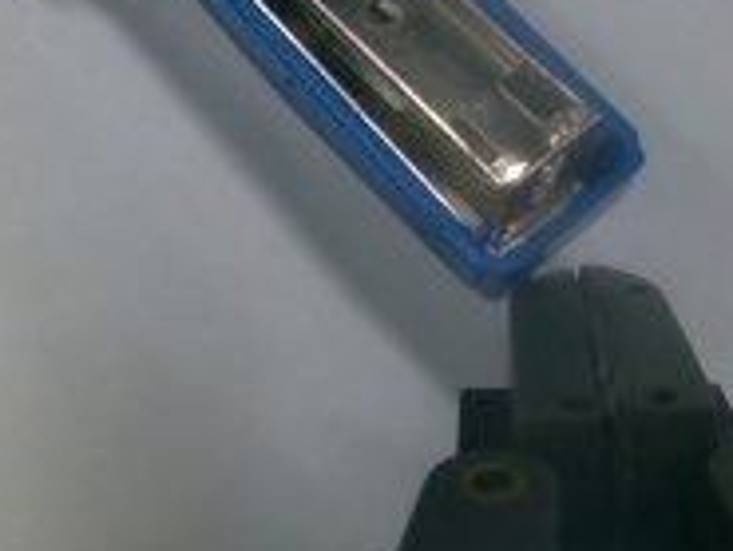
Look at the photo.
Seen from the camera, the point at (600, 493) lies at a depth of 3 inches.
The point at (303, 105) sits 4 inches from the camera.
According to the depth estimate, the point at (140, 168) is 5 inches from the camera.
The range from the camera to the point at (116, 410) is 5 inches.
